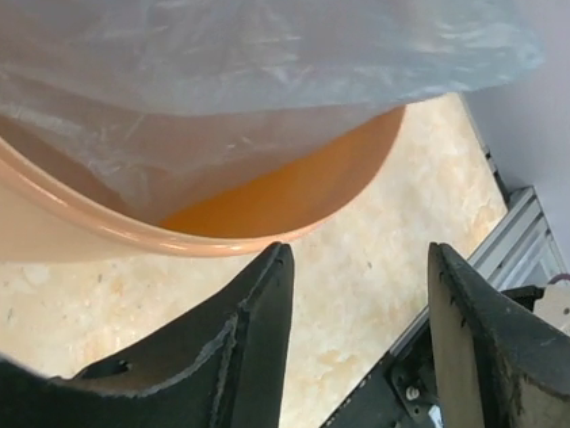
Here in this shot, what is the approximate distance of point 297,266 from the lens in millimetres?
550

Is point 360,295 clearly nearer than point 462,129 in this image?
Yes

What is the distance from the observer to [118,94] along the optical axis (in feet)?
0.72

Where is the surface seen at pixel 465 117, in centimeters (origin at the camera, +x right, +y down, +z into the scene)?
(24.4, -13.1, 76.4)

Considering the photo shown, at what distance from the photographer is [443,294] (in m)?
0.12

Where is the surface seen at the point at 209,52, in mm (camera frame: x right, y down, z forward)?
(-27, -58, 211)

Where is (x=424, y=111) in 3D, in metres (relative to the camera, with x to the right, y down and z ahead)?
(0.173, -0.127, 0.706)

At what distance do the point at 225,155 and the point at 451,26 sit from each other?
0.349ft

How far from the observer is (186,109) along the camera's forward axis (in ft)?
0.73

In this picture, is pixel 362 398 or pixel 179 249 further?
pixel 362 398

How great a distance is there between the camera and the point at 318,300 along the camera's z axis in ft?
1.84

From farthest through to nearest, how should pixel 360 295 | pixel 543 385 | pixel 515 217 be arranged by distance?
1. pixel 515 217
2. pixel 360 295
3. pixel 543 385

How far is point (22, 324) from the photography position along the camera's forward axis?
0.41 meters

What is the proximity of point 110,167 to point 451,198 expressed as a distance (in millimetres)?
543

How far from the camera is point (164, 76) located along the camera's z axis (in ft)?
0.70

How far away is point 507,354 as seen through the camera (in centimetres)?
7.8

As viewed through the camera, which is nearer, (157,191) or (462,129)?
(157,191)

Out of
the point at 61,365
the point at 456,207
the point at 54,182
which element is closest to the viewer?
the point at 54,182

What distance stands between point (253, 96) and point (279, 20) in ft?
0.10

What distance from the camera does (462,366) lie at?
91mm

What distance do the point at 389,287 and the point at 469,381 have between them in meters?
0.55

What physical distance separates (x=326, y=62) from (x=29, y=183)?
0.11 metres

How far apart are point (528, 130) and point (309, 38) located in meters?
0.68
